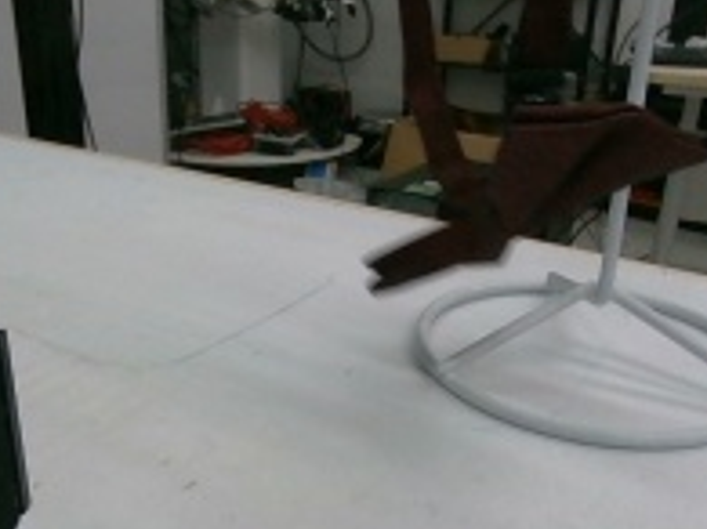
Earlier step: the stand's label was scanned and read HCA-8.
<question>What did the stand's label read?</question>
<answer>The stand's label read HCA-8.</answer>
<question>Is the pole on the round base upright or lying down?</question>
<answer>The pole is standing upright.</answer>
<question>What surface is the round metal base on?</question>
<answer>It is on a white tabletop.</answer>
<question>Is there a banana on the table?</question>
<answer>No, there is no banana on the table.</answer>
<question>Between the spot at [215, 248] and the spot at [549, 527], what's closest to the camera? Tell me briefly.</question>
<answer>It looks like the spot at [549, 527] is nearer.</answer>
